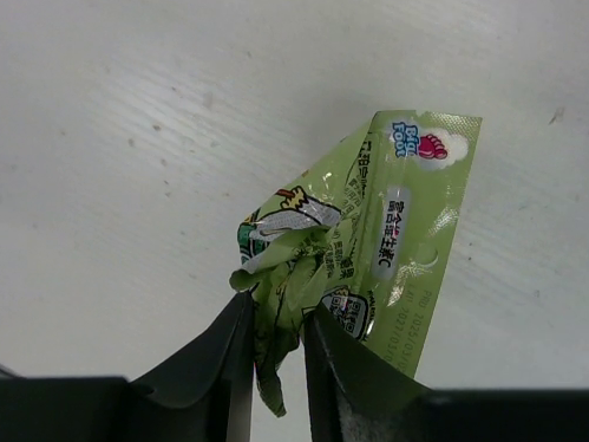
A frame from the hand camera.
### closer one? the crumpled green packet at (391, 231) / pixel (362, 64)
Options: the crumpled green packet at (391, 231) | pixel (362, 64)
the crumpled green packet at (391, 231)

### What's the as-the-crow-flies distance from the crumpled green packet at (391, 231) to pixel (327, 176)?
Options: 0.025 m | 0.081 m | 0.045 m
0.025 m

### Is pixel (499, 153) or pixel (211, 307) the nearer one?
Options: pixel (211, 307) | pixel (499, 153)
pixel (499, 153)

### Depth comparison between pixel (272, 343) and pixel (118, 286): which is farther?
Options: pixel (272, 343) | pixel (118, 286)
pixel (118, 286)

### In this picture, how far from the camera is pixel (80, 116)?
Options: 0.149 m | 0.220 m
0.220 m

